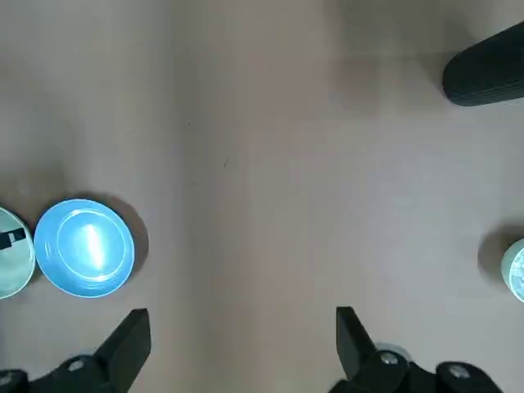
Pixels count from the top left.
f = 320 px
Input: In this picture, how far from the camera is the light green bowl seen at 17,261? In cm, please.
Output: roughly 63.8 centimeters
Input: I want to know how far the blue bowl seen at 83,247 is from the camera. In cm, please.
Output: roughly 63.1 centimeters
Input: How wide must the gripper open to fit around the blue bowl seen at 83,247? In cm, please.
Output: roughly 19.2 centimeters
